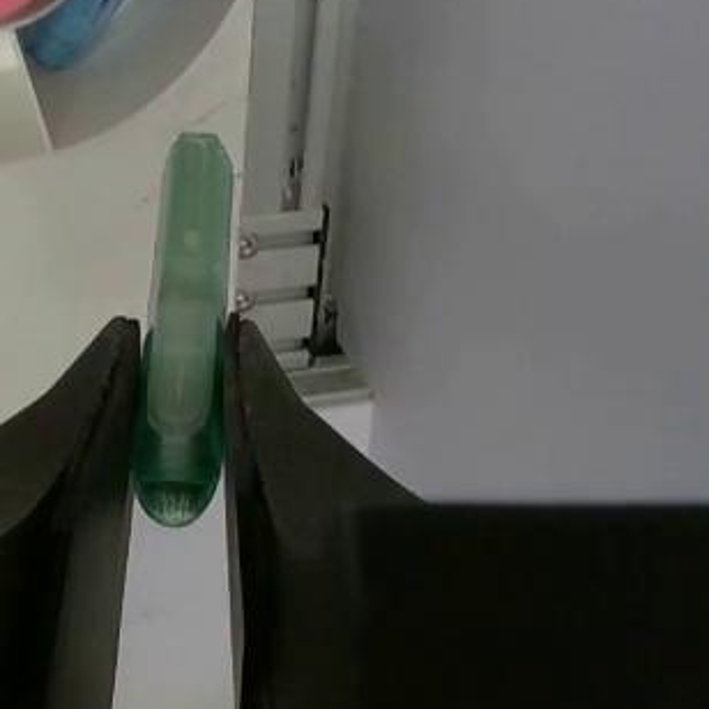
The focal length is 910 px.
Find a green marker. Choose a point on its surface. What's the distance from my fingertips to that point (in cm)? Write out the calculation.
Where the fingertips would meet: at (183, 337), depth ≈ 14.9 cm
Green marker: at (178, 436), depth ≈ 12.9 cm
Ahead = object depth - fingertip depth = 12.9 - 14.9 = -2.0 cm
Right of the fingertips ≈ 0.0 cm
Down from the fingertips ≈ 1.2 cm
Straight-line distance = √(ahead² + right² + down²) = √((-2.0)² + 0.0² + 1.2²) = 2.3 cm
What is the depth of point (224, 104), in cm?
35.0
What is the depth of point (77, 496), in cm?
7.8
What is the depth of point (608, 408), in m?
0.280
